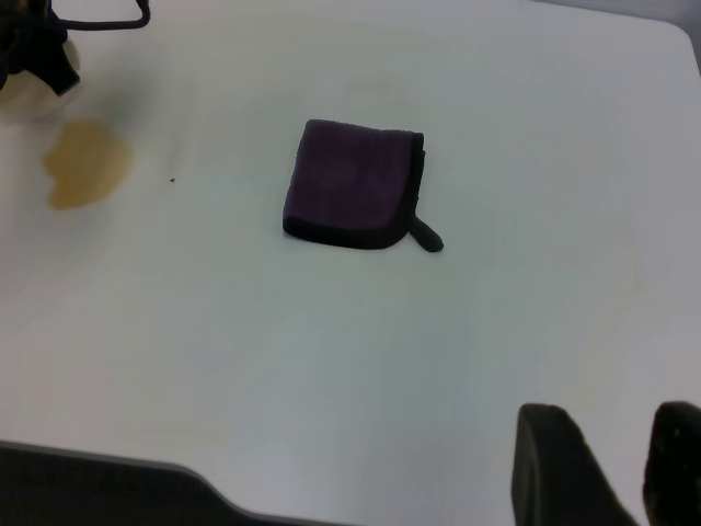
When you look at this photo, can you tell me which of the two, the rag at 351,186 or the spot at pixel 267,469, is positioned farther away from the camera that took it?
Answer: rag at 351,186
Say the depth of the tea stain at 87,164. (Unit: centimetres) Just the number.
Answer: 58.6
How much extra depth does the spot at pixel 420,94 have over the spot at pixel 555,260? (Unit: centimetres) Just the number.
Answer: 9.4
